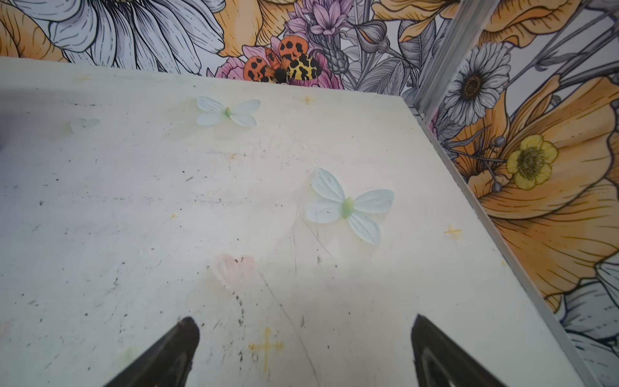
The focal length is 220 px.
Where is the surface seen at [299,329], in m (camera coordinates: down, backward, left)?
(0.093, -0.170, 0.004)

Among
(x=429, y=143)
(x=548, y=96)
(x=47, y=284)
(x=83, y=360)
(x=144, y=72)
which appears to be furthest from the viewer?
(x=144, y=72)

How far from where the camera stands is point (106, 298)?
0.17 meters

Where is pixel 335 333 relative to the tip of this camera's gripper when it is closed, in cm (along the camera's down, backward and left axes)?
(4.6, -7.6, -2.6)

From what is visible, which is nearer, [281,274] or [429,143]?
[281,274]

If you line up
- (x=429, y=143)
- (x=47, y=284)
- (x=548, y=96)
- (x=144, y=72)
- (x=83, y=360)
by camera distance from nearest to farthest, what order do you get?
1. (x=83, y=360)
2. (x=47, y=284)
3. (x=548, y=96)
4. (x=429, y=143)
5. (x=144, y=72)

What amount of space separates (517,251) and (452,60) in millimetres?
320

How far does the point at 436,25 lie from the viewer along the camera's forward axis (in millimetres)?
385

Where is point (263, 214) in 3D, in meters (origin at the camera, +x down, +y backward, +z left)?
(0.013, -0.232, 0.044)

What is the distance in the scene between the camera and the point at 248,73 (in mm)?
430

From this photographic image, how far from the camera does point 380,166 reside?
0.30 meters

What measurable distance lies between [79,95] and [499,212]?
2.122 ft

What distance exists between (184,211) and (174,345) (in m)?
0.17

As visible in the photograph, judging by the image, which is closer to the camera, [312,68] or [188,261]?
[188,261]

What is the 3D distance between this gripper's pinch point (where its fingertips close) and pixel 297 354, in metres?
0.09

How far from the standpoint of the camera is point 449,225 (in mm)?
251

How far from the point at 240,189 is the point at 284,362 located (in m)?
0.16

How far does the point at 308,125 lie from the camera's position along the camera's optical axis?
1.122 ft

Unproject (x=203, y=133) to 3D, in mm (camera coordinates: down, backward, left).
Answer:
(-89, -303, 141)

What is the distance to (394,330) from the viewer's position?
17.7 centimetres

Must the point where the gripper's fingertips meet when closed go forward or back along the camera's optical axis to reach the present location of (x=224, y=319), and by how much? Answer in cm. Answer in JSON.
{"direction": "forward", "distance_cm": 7.5}

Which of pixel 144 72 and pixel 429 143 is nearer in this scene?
pixel 429 143

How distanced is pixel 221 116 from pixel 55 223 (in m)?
0.22

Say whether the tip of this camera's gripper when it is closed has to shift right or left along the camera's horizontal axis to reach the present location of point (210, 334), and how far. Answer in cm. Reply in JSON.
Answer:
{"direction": "left", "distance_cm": 6.9}

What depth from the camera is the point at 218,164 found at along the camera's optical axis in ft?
0.89

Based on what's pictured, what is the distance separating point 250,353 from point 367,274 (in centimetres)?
11.6

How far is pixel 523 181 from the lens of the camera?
285 millimetres
